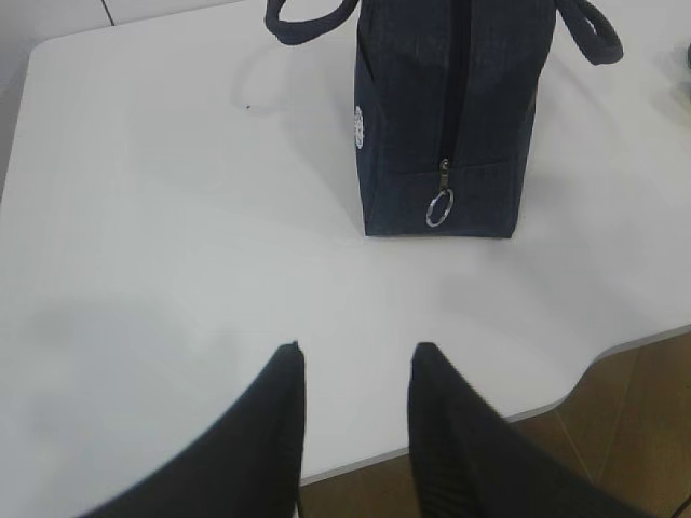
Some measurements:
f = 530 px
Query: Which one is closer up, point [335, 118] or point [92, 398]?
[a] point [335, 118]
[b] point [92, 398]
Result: b
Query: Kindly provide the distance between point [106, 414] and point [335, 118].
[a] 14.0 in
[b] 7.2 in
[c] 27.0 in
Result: a
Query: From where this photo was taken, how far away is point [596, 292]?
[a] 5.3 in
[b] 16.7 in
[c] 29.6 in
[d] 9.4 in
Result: b
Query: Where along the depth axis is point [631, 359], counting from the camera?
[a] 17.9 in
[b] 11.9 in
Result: a
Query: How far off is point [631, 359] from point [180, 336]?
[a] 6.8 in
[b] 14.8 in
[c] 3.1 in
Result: b
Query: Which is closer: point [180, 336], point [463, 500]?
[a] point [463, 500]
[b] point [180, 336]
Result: a
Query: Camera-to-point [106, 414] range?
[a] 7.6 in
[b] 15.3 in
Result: b
